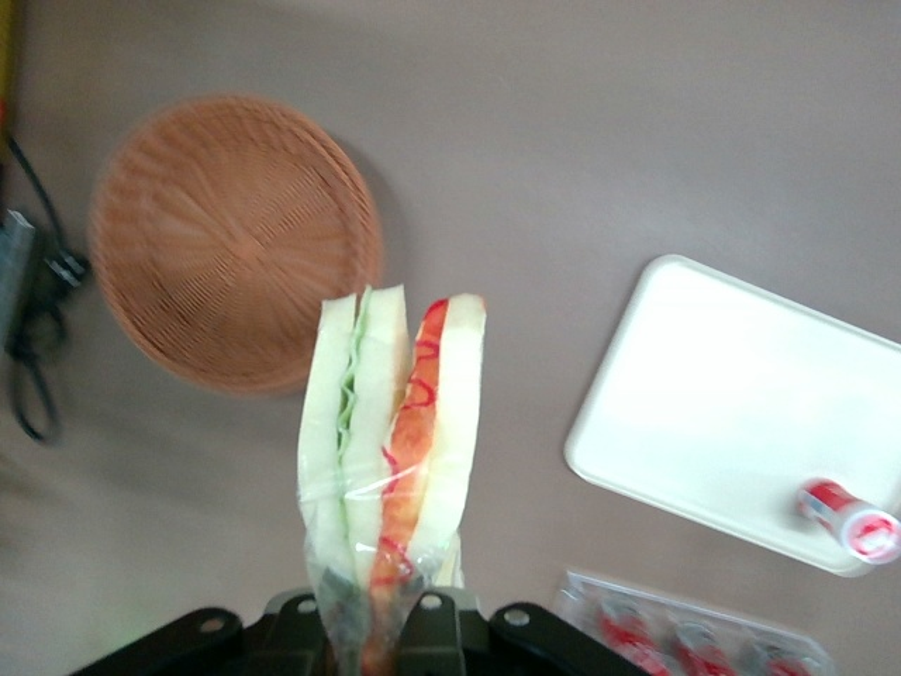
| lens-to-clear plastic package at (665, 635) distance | 64.0cm |
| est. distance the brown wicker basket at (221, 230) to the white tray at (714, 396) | 55.7cm |
